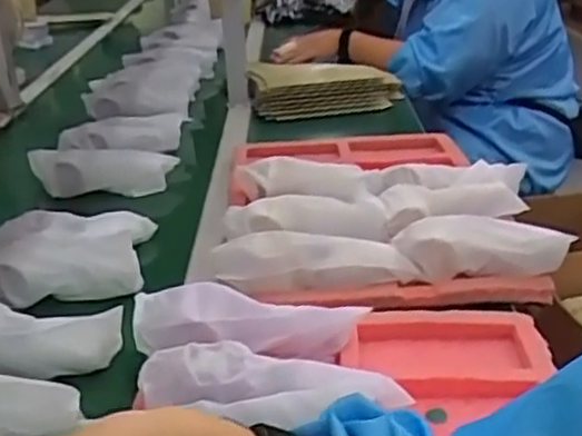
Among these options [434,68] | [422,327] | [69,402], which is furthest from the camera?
[434,68]

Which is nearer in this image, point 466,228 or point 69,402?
point 69,402

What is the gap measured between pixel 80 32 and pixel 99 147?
3.470 feet

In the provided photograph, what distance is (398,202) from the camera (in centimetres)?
84.2

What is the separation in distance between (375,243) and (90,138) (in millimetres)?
539

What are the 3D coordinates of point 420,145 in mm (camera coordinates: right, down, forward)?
(193, -109, 1121)

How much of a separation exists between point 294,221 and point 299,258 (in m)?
0.079

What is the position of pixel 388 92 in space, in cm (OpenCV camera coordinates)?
(17.9, -22.9, 137.5)

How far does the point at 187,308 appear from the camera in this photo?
0.620 metres

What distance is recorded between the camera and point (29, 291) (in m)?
0.776

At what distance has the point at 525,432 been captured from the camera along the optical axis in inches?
12.90

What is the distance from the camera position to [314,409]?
1.721ft

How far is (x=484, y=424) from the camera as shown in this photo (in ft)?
1.214

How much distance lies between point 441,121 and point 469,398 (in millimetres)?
1054

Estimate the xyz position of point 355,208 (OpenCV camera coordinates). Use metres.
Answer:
(0.071, -0.010, 0.823)

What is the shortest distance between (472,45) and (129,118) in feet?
2.262

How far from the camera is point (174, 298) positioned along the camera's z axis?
24.78 inches

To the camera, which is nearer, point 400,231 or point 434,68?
point 400,231

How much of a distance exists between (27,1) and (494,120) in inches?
49.78

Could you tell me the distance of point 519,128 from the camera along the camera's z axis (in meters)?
1.572

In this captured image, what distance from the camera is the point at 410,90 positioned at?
55.95 inches

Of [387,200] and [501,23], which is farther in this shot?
[501,23]

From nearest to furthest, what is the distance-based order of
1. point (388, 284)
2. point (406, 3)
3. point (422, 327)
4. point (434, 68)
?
point (422, 327) < point (388, 284) < point (434, 68) < point (406, 3)
